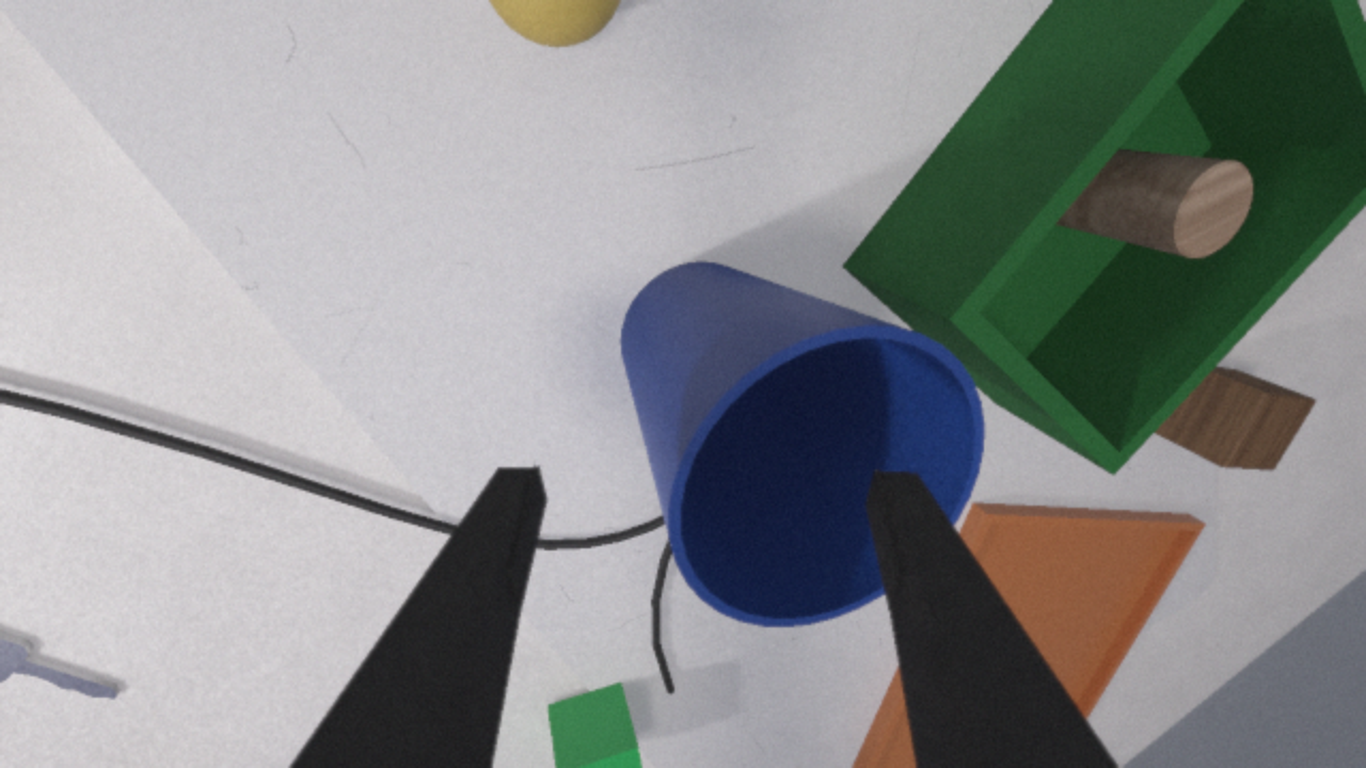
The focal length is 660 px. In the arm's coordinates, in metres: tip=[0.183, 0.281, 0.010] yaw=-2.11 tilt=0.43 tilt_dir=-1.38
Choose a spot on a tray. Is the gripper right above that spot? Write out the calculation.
Tray: at (1059, 596)
Where the gripper would land: (686, 453)
Offset right in the image: about 0.273 m
Offset up in the image: about -0.215 m
Image right, in the arm's axes = (cos(yaw), sin(yaw)) = (cos(-2.11), sin(-2.11)) = (-0.513, -0.858)
Image up, in the arm's axes = (-sin(yaw), cos(yaw)) = (0.858, -0.513)
Move = offset right * image right + offset up * image up = 0.273 * (-0.513, -0.858) + (-0.215) * (0.858, -0.513) = (-0.325, -0.124) m
Goal = tip + move = (0.183, 0.281) + (-0.325, -0.124) = (-0.142, 0.157) m
Length of the move = sqrt((-0.325)^2 + (-0.124)^2) = 0.348 m
Lined up (within 0.02 m)? 0.348 >= 0.02, so no
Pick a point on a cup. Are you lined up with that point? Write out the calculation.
Cup: at (786, 436)
Where the gripper would land: (686, 453)
Offset right in the image: about 0.059 m
Offset up in the image: about -0.043 m, ignoring height (the point only appears above the landing spot because of the viewpoint)
Image right, in the arm's axes = (cos(yaw), sin(yaw)) = (cos(-2.11), sin(-2.11)) = (-0.513, -0.858)
Image up, in the arm's axes = (-sin(yaw), cos(yaw)) = (0.858, -0.513)
Move = offset right * image right + offset up * image up = 0.059 * (-0.513, -0.858) + (-0.043) * (0.858, -0.513) = (-0.067, -0.029) m
Goal = tip + move = (0.183, 0.281) + (-0.067, -0.029) = (0.116, 0.252) m
Length of the move = sqrt((-0.067)^2 + (-0.029)^2) = 0.073 m
Lined up (within 0.02 m)? 0.073 >= 0.02, so no
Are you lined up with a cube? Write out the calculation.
Cube: at (594, 730)
Where the gripper would land: (686, 453)
Offset right in the image: about -0.017 m
Offset up in the image: about -0.198 m
Image right, in the arm's axes = (cos(yaw), sin(yaw)) = (cos(-2.11), sin(-2.11)) = (-0.513, -0.858)
Image up, in the arm's axes = (-sin(yaw), cos(yaw)) = (0.858, -0.513)
Move = offset right * image right + offset up * image up = -0.017 * (-0.513, -0.858) + (-0.198) * (0.858, -0.513) = (-0.161, 0.116) m
Goal = tip + move = (0.183, 0.281) + (-0.161, 0.116) = (0.022, 0.397) m
Length of the move = sqrt((-0.161)^2 + 0.116^2) = 0.198 m
Lined up (within 0.02 m)? 0.198 >= 0.02, so no
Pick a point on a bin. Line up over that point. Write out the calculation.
Bin: at (1104, 291)
Where the gripper would land: (686, 453)
Offset right in the image: about 0.232 m
Offset up in the image: about -0.014 m, ignoring height (the point only appears above the landing spot because of the viewpoint)
Image right, in the arm's axes = (cos(yaw), sin(yaw)) = (cos(-2.11), sin(-2.11)) = (-0.513, -0.858)
Image up, in the arm's axes = (-sin(yaw), cos(yaw)) = (0.858, -0.513)
Move = offset right * image right + offset up * image up = 0.232 * (-0.513, -0.858) + (-0.014) * (0.858, -0.513) = (-0.131, -0.192) m
Goal = tip + move = (0.183, 0.281) + (-0.131, -0.192) = (0.052, 0.089) m
Length of the move = sqrt((-0.131)^2 + (-0.192)^2) = 0.232 m
Lined up already (within 0.02 m)? 0.232 >= 0.02, so no
